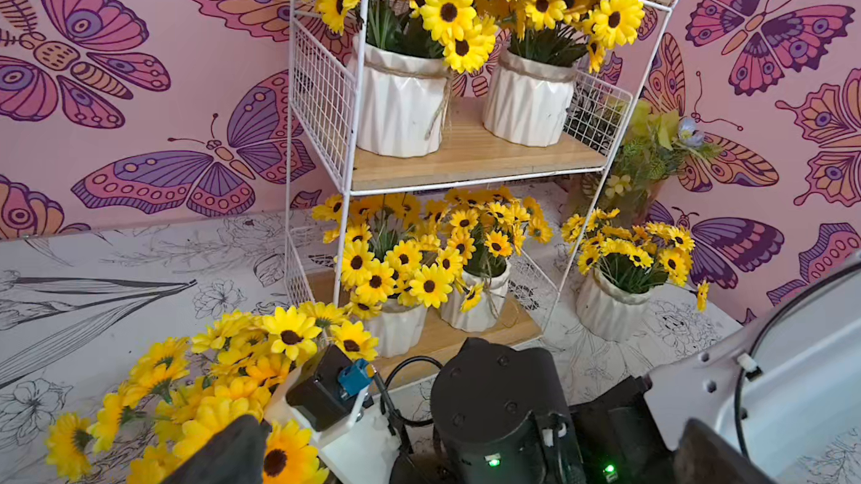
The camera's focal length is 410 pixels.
jaw tips to the white ribbed sunflower pot at pixel (x=533, y=88) forward along the approach axis - 361 mm
side shift to align with the white ribbed sunflower pot at pixel (x=533, y=88) - right: 63 mm
